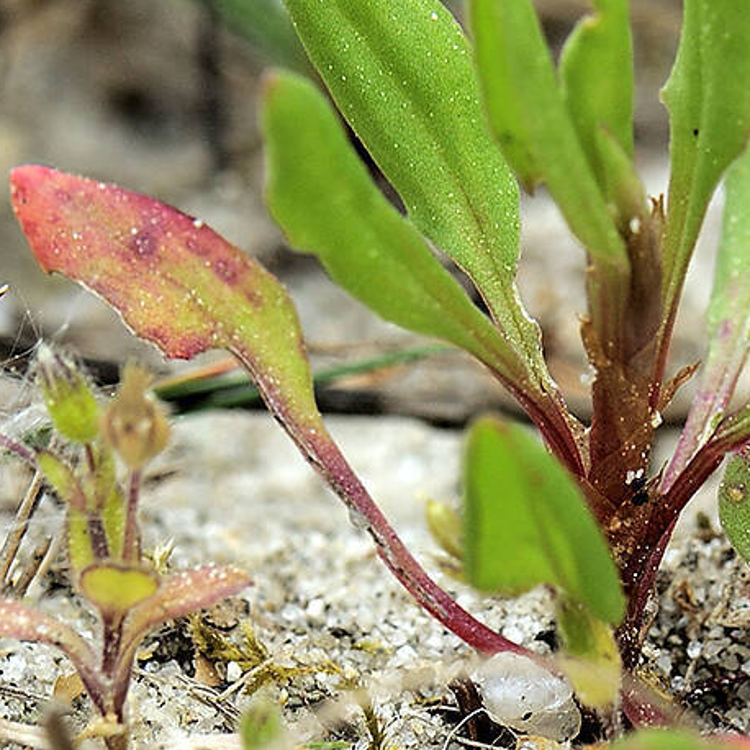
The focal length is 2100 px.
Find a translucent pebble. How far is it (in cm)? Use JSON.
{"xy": [526, 696], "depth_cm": 11.7}
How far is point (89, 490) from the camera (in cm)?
11.0
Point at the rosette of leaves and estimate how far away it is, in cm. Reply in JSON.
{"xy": [465, 216], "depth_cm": 12.4}
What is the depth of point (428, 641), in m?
0.127
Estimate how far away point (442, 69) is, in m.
0.122
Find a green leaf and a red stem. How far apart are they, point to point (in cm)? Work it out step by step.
Green leaf: pixel (709, 18), depth ≈ 11.2 cm
Red stem: pixel (384, 531), depth ≈ 11.7 cm
Gap in the image plane ≈ 3.3 cm
Depth gap = 11.7 - 11.2 = 0.5 cm
Distance = √(gap in the image plane² + depth gap²) = √(3.3² + 0.5²) = 3.3 cm
